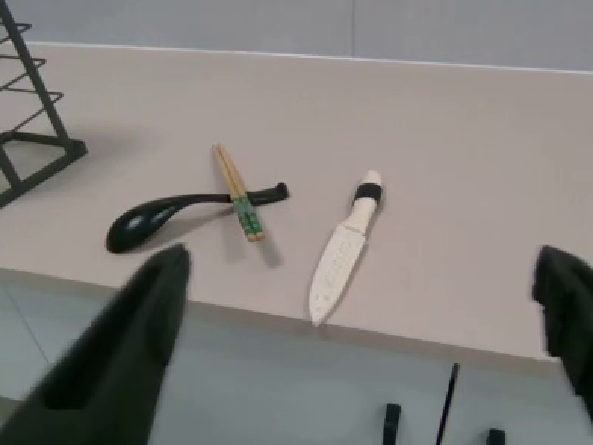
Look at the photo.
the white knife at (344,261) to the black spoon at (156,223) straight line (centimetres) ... 15.4
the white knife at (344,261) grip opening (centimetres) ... 3.0
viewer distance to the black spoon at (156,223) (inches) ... 15.5
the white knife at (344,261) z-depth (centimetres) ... 37.7
